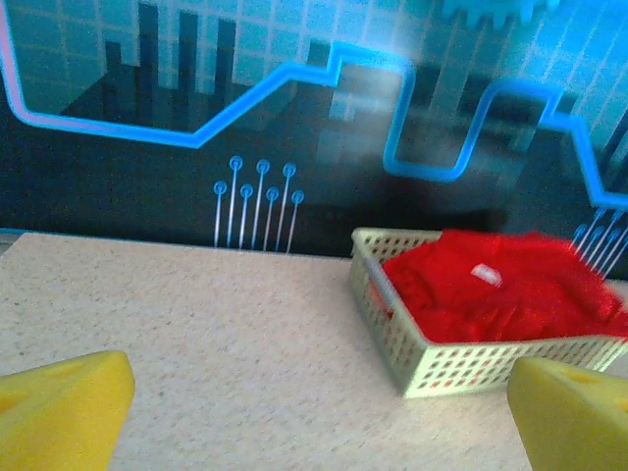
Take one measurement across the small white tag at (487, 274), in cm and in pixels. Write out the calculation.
Real size ≈ 3.7 cm
Opposite edges: (474, 268), (501, 281)
Size in the image = √((501 − 474)² + (281 − 268)²) = 30 px
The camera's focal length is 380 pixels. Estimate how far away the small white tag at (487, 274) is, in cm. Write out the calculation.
Depth = focal length × real size ÷ size in the image = 380 × 3.7 ÷ 30 = 46.9 cm
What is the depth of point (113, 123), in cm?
47.1
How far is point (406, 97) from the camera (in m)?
0.51
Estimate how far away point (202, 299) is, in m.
0.46
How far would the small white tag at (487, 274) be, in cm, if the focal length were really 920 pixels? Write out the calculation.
Depth = focal length × real size ÷ size in the image = 920 × 3.7 ÷ 30 = 113.5 cm
